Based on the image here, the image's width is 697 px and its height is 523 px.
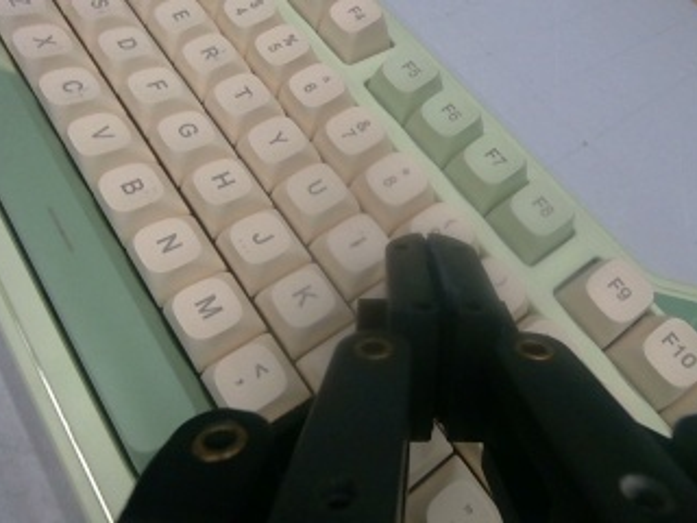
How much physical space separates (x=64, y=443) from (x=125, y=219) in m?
0.05

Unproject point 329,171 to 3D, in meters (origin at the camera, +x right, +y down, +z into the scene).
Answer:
(-0.005, -0.024, 0.127)

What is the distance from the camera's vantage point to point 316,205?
0.12 m

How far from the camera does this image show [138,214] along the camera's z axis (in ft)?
0.39

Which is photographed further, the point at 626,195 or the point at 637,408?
the point at 626,195

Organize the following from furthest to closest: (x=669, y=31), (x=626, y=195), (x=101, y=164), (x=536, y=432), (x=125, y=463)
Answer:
1. (x=669, y=31)
2. (x=626, y=195)
3. (x=101, y=164)
4. (x=125, y=463)
5. (x=536, y=432)

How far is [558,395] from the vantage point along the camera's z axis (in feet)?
0.20

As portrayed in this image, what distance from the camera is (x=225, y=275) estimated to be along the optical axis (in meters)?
0.11

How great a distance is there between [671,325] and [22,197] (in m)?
0.16

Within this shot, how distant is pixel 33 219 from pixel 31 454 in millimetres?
55

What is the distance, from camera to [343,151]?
0.423ft

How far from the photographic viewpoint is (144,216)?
0.386 ft

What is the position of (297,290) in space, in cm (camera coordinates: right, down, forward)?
(-1.2, 0.7, 11.2)

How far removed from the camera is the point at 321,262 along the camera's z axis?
0.390 feet

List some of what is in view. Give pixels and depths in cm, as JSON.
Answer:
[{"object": "green function keys", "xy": [486, 171], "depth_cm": 12.7}, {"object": "long green space bar", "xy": [57, 262], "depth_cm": 11.1}]

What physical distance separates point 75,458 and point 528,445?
0.299 feet

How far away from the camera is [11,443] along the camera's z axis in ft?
0.39

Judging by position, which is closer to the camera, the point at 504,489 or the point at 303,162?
the point at 504,489
